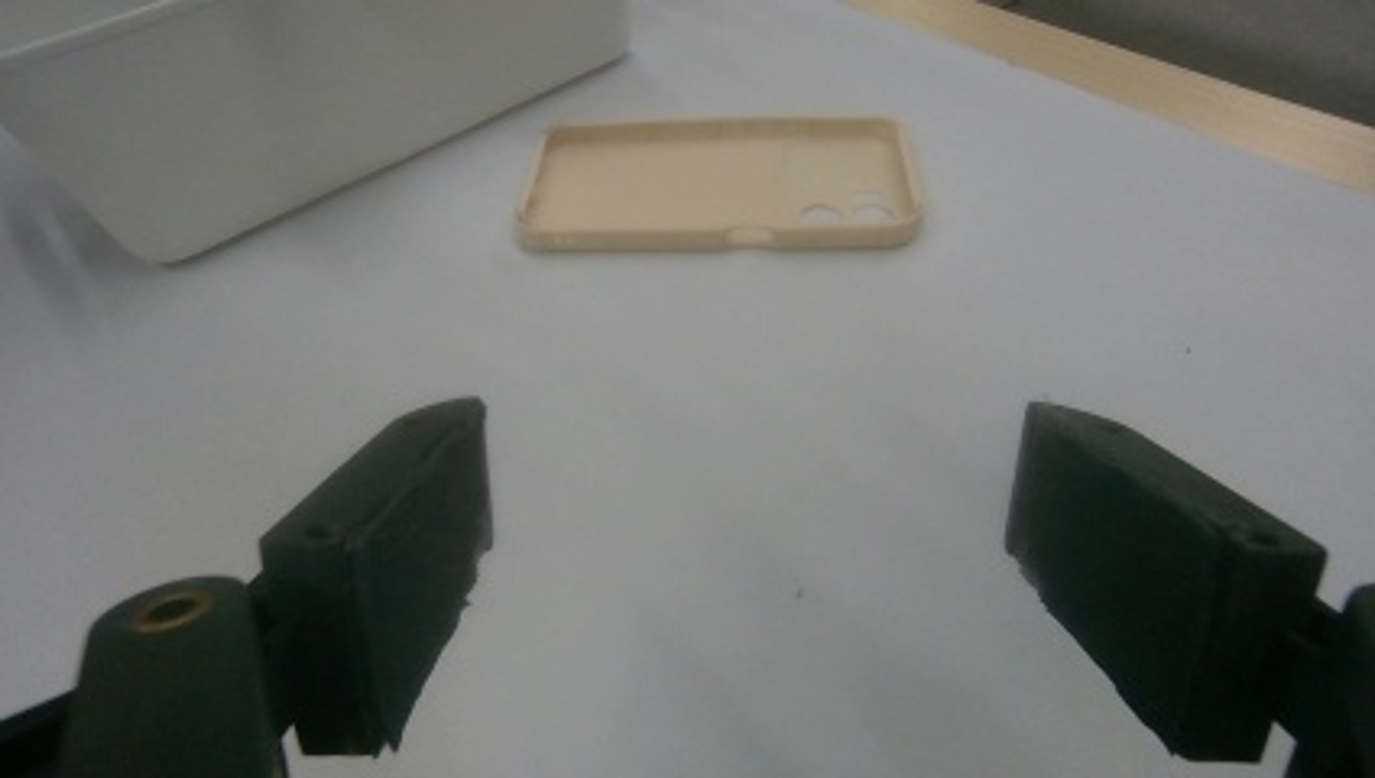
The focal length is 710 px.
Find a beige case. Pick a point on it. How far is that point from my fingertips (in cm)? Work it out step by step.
Where the fingertips would meet: at (742, 429), depth ≈ 11.2 cm
Beige case: at (705, 186), depth ≈ 30.6 cm
Forward = object depth − fingertip depth = 30.6 − 11.2 = 19.4 cm
Right of the fingertips ≈ -0.1 cm
Down from the fingertips ≈ -9.4 cm
Distance = √(forward² + right² + down²) = √(19.4² + (-0.1)² + (-9.4)²) = 21.6 cm
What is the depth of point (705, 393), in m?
0.239
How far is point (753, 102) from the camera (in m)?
0.345
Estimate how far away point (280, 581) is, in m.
0.065
